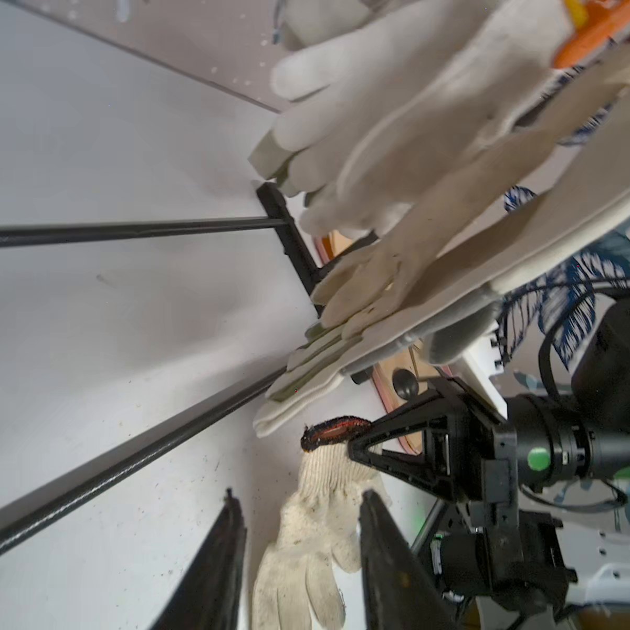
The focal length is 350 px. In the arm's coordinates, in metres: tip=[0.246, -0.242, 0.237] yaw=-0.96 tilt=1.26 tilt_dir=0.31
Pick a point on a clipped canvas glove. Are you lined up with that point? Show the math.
Clipped canvas glove: pixel (317, 534)
Spot straight below the gripper: (67, 567)
Offset right in the image: about 0.192 m
Offset up in the image: about 0.030 m
Image right, in the arm's axes = (cos(yaw), sin(yaw)) = (cos(-0.96), sin(-0.96)) = (0.574, -0.819)
Image up, in the arm's axes = (-sin(yaw), cos(yaw)) = (0.819, 0.574)
Move = offset right * image right + offset up * image up = 0.192 * (0.574, -0.819) + 0.030 * (0.819, 0.574) = (0.135, -0.140) m
New position = tip + move = (0.246, -0.242) + (0.135, -0.140) = (0.381, -0.382) m
Distance to move = sqrt(0.135^2 + (-0.140)^2) = 0.194 m
Lined up (within 0.02 m)? 0.194 >= 0.02, so no
